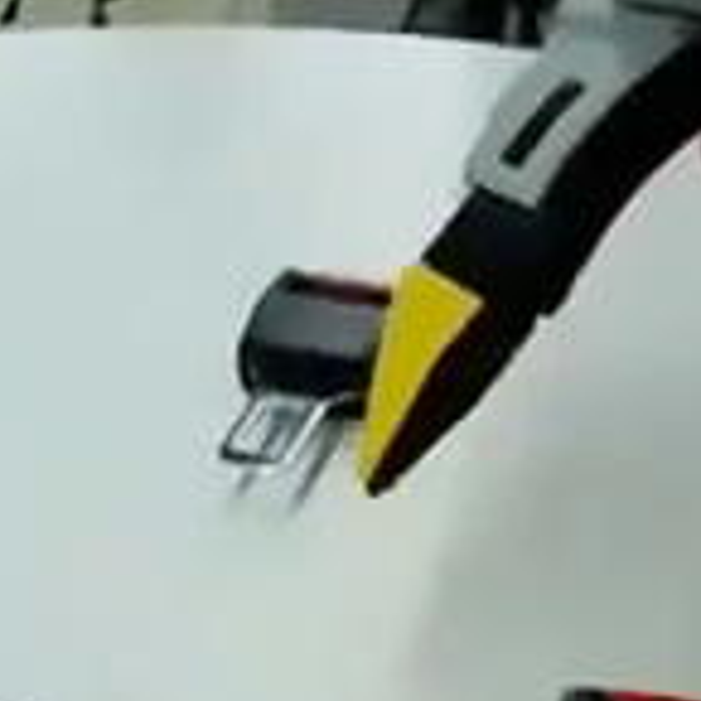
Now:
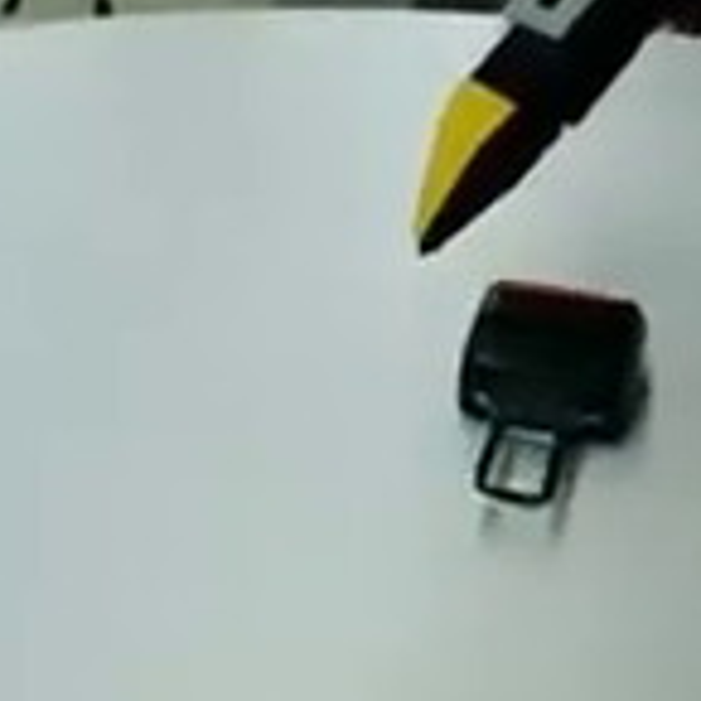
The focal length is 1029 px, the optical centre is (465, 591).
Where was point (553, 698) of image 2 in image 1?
[264, 642]
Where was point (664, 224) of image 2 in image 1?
hidden
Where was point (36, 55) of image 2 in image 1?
out of view
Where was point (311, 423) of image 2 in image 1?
[118, 398]
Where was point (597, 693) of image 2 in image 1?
[305, 641]
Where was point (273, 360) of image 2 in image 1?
[100, 343]
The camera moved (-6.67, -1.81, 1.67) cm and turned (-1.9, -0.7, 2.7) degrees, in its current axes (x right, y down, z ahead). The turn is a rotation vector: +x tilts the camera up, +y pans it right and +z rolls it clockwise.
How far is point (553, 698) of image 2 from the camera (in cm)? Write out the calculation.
In image 1: (264, 642)
Lens distortion: small
With the camera's turn undone = (264, 642) rotated by (1.9, 0.7, -2.7) degrees = (279, 617)
Disparity in x = 279 - 553 = -274 px
Pixels from centre = 279 - 465 = -186 px
Depth = (focal length × move right - pixels from centre × move ahead) / disparity = (1029 × (-6.67) - (-186) × 1.67) / (-274) = (-6863.43 - (-310.62)) / (-274) = -6552.81 / (-274) = 23.9 cm
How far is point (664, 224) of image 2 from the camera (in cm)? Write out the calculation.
In image 1: hidden, so can't triangulate
Depth ≈ 38.7 cm
